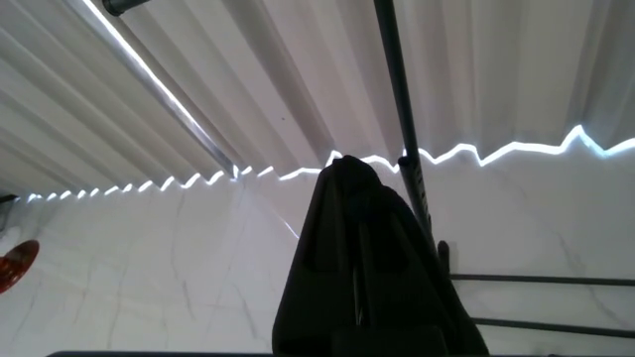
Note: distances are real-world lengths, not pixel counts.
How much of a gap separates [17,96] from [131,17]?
0.902 m

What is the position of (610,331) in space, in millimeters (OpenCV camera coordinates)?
(804, 414, 882)

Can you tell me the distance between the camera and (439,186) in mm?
1299

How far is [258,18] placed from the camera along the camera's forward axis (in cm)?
104.0

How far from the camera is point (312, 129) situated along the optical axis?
1440 mm

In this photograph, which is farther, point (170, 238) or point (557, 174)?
point (170, 238)

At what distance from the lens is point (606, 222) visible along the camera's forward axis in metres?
1.024

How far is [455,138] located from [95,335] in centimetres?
181.6

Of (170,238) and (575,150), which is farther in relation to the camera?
(170,238)

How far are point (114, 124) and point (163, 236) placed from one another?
613 millimetres

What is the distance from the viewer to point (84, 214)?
201.4 centimetres

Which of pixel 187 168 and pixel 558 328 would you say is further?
pixel 187 168

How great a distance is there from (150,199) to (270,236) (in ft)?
2.906

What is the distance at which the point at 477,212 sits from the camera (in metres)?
1.191

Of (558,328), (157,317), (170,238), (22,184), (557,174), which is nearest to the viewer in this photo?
(558,328)

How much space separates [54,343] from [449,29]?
2.141 meters

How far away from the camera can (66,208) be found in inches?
83.44

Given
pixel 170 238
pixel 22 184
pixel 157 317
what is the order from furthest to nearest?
pixel 22 184, pixel 170 238, pixel 157 317

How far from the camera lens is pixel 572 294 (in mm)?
956

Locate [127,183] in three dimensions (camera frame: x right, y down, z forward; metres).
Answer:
(-1.199, 0.024, 2.051)

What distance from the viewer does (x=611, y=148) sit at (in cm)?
112.2

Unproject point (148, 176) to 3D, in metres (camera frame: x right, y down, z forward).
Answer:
(-1.004, -0.025, 1.935)

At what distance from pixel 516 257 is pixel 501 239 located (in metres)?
0.073
